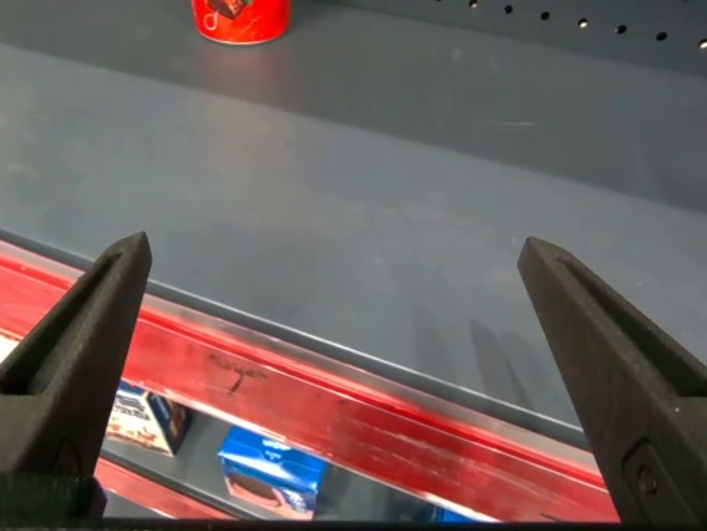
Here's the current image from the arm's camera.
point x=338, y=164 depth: 23 centimetres
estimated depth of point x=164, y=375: 18 centimetres
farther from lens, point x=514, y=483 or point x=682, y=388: Point x=514, y=483
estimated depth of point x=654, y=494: 8 centimetres
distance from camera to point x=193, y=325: 16 centimetres
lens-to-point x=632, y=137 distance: 26 centimetres
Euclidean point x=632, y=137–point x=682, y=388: 21 centimetres
